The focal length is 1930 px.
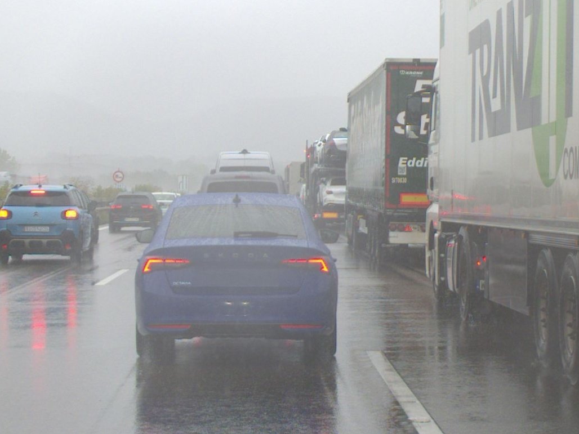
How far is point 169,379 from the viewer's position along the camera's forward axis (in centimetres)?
1573

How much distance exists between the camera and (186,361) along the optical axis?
626 inches

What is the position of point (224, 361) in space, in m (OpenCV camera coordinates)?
(-0.53, 1.17, 15.76)

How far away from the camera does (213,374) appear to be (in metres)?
15.7

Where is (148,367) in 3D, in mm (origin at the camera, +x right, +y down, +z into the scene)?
(-1153, 1223, 15772)

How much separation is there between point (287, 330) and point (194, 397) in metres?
0.94

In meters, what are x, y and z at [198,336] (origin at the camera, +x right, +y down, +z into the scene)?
(-0.74, 0.97, 15.75)

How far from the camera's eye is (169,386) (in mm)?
15713

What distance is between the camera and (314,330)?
51.9 ft

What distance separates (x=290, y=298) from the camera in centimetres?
1577

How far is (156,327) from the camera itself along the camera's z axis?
1576 centimetres

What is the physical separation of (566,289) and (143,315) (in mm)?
6160

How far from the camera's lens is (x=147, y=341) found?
51.7 feet

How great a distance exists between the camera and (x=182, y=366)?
51.7ft
